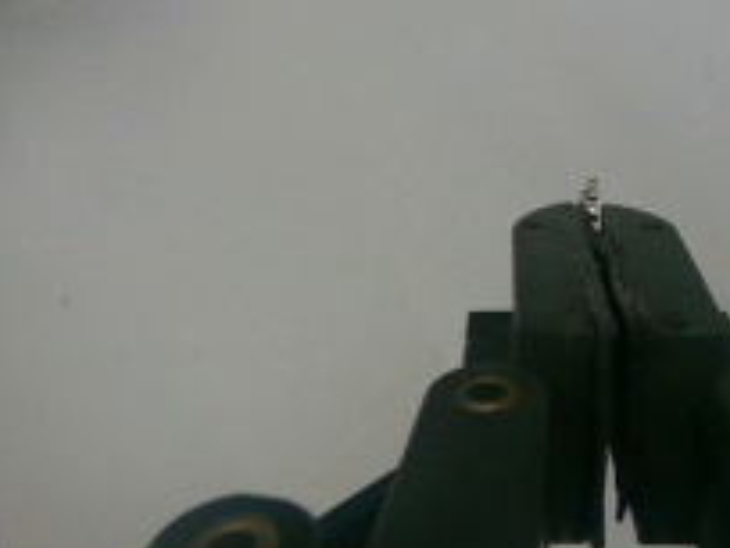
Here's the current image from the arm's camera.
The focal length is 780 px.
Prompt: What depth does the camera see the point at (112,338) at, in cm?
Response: Its depth is about 22.7 cm.

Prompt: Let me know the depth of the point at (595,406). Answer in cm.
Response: Somewhere near 7.8 cm.

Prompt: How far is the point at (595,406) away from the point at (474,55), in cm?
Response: It comes to 17.5 cm.

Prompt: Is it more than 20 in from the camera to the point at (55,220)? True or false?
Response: false

